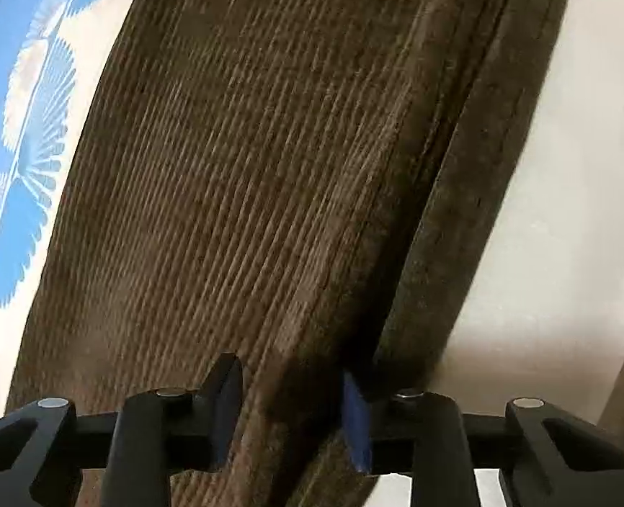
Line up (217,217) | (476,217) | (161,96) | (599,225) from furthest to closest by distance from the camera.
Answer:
(161,96) > (217,217) > (476,217) > (599,225)

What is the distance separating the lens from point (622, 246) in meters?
0.13

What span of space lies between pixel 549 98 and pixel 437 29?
41 millimetres

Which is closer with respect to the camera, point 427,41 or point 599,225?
point 599,225

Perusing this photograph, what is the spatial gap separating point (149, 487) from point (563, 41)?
15.8cm

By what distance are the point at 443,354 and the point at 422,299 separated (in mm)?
18

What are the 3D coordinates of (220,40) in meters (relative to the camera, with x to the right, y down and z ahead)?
(-0.045, -0.106, 0.250)

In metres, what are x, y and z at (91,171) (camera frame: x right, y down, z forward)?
(-0.131, -0.049, 0.299)

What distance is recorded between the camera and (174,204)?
25.2cm

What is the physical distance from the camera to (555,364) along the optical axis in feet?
0.45

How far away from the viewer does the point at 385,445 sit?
0.291 feet

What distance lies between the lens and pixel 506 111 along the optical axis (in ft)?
0.49

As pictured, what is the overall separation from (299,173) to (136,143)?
0.13 m

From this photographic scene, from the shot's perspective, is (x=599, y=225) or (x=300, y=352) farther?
(x=300, y=352)

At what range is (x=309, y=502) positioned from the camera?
0.558 feet

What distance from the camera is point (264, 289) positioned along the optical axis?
203 mm

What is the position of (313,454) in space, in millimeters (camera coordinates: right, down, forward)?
(1, 67, 171)

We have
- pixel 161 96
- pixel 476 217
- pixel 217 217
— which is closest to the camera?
pixel 476 217

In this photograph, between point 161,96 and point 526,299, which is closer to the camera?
point 526,299

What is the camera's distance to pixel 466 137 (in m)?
0.15

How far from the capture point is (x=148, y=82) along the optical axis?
28.5cm

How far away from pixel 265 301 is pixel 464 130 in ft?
0.32

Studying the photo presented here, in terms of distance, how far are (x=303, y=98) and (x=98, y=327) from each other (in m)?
0.18
